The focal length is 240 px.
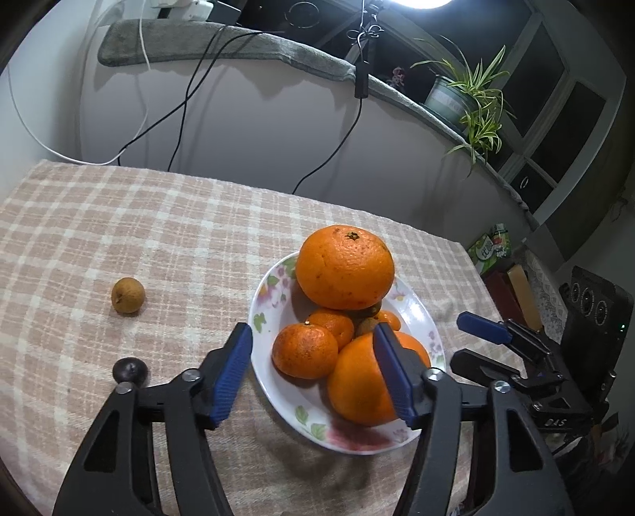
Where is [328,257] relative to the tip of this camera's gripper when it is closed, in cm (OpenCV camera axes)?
(1.0, -3.9, 2.6)

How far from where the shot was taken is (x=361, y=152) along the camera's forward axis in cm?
44.5

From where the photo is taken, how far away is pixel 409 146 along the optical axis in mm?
444

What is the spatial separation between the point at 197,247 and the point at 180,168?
28.6 centimetres

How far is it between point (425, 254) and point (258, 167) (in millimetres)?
338

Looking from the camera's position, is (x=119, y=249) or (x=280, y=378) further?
(x=119, y=249)

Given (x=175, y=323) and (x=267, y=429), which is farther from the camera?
(x=175, y=323)

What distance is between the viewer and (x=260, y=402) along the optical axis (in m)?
0.14

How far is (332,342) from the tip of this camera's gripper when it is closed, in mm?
19

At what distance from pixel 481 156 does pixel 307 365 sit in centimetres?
67.3

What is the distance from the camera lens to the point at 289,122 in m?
0.37

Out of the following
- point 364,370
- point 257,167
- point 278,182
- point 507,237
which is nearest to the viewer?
point 364,370

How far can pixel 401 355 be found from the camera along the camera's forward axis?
8.8cm

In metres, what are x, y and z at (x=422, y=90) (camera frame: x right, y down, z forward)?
(0.535, -0.848, 0.884)

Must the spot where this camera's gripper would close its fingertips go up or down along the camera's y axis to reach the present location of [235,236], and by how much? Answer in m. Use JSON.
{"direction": "up", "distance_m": 0.062}

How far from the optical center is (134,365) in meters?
0.11

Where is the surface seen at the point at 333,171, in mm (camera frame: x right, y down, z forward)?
(42, -189, 471)

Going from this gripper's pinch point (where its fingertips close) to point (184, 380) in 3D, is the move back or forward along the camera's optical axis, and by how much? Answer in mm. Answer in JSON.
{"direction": "back", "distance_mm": 61}

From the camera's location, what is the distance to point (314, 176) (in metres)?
0.47

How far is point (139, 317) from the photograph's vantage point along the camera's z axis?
0.14 metres

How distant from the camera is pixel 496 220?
2.280 ft

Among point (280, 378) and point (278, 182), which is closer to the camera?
point (280, 378)

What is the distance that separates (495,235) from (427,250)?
1.841 ft

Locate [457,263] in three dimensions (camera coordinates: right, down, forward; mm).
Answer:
(284, -1, 421)

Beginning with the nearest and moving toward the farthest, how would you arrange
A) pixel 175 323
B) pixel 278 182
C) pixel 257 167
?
pixel 175 323, pixel 257 167, pixel 278 182

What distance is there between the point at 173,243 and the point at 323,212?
19.6 centimetres

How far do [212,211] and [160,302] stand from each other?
118mm
